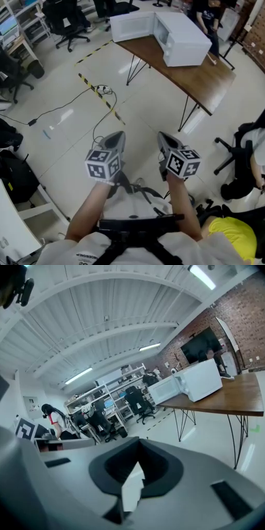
Query: Judging by depth only, is the microwave at column 203, row 381 nearer to the viewer than point column 145, row 403?
A: No
B: Yes
Result: B
Query: Give me the depth of point column 134, row 374.
A: 366 centimetres
B: 704 centimetres
Result: A
Query: i need the depth for point column 68, row 411
A: 602 centimetres
B: 284 centimetres
Result: B
Query: how far apart point column 134, row 374 and the microwave at column 203, row 381
A: 206 centimetres
B: 342 centimetres
Result: B
Query: What's the z-distance of point column 164, row 368 from the camera?
A: 442 centimetres
B: 898 centimetres
Result: A
